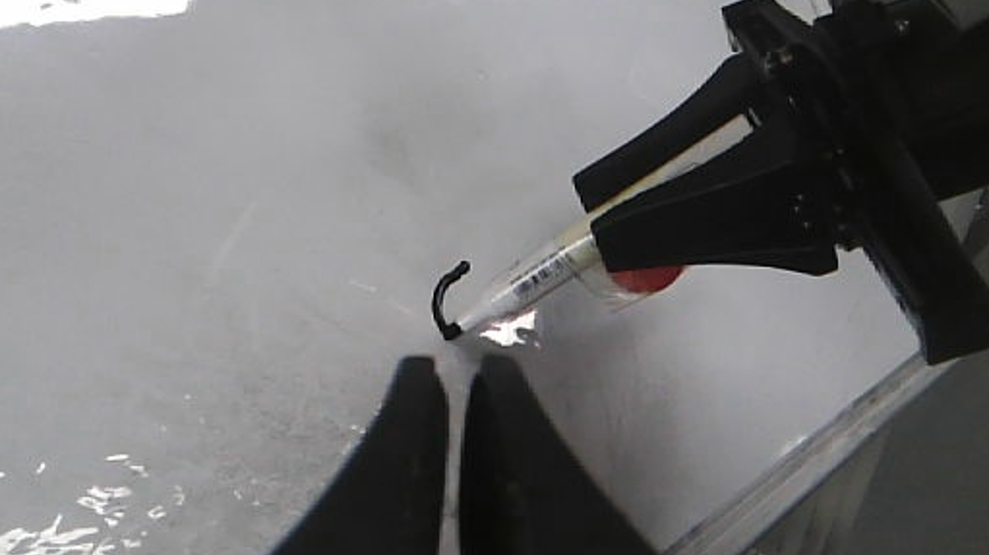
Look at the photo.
The depth of the red round sticker @ (x=647, y=281) is 32 centimetres.
To grasp the red round sticker @ (x=647, y=281), the jaws have to slide right.
